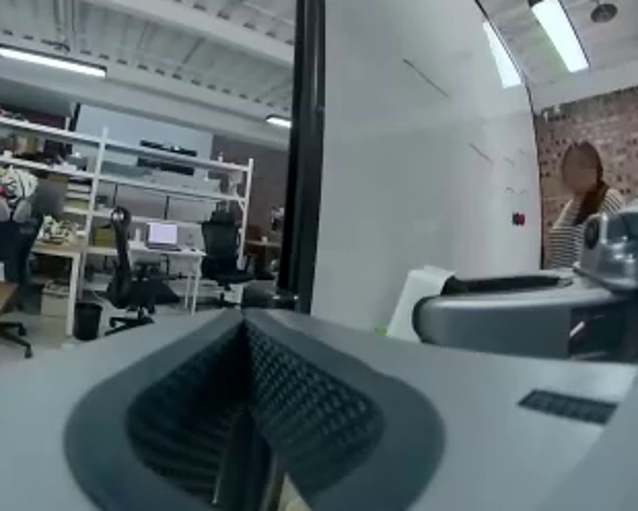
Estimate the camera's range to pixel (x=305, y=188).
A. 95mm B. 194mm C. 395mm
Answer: B.
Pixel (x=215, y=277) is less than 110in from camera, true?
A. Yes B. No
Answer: B.
